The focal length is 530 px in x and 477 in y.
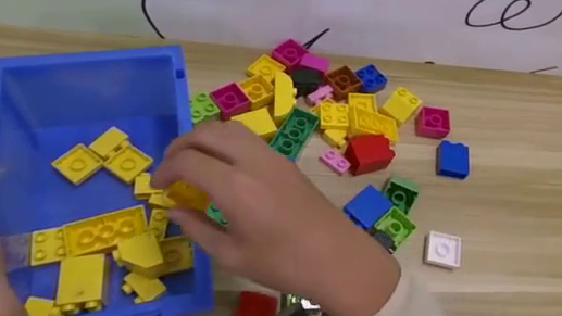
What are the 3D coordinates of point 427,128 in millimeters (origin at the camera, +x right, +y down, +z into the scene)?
(164, -35, 587)

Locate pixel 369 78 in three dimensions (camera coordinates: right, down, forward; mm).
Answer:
(101, -101, 601)

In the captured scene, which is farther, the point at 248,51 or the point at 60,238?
the point at 248,51

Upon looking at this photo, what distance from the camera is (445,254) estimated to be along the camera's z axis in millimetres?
519

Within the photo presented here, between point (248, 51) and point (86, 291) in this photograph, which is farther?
point (248, 51)

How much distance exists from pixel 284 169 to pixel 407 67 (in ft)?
1.239

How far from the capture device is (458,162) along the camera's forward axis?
56.7 cm

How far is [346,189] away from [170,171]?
0.817ft

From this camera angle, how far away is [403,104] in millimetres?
586

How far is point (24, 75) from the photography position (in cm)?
49.3

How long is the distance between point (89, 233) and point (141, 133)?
0.117 m

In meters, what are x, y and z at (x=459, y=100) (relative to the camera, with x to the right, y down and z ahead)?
(0.215, -0.075, 0.620)

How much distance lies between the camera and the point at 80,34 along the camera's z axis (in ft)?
1.904

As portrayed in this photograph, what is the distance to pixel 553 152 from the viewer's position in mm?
595

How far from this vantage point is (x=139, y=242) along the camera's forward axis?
452mm

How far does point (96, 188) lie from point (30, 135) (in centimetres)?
8.0

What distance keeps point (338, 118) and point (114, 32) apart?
26.5cm

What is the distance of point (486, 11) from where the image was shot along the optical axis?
56.1 centimetres

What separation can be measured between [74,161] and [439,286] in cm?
35.8

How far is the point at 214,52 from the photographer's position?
612 millimetres
